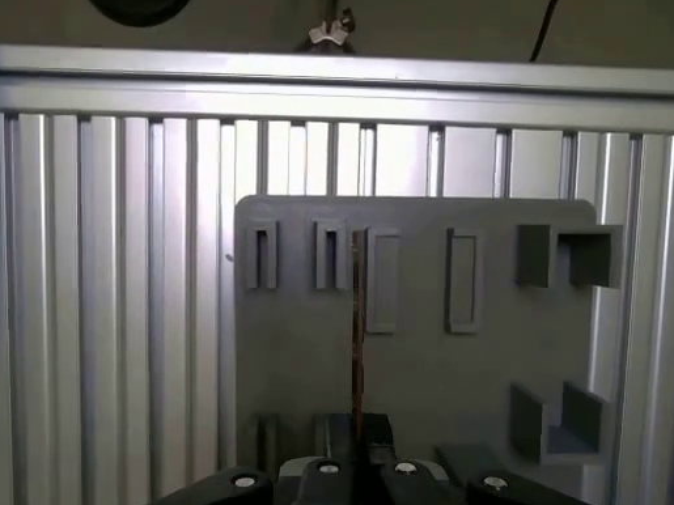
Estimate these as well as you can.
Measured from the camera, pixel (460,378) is 29.8cm away.
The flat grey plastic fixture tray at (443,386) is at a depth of 29.7cm.
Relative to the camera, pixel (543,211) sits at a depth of 29.8cm.
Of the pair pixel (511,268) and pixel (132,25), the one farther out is pixel (132,25).
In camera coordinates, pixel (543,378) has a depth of 30.3cm.
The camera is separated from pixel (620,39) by 117.1cm.
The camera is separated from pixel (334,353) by 29.1cm.
